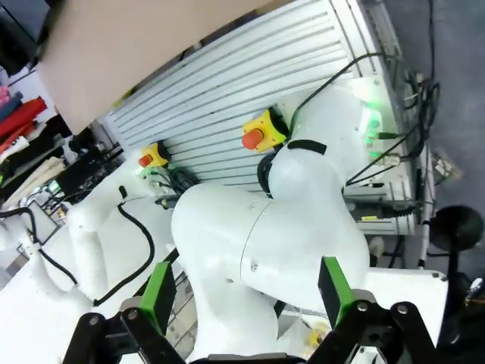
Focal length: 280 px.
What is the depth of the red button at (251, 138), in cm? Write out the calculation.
True size ≈ 4.9 cm
Edge pixels: (244, 146), (260, 130)
Size in pixels = √((260 − 244)² + (146 − 130)²) = 23 px
Distance = focal length × true size ÷ size in pixels = 280 × 4.9 ÷ 23 = 59.7 cm
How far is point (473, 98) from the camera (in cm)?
85.2
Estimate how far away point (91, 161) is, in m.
2.907
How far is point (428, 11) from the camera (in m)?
0.760
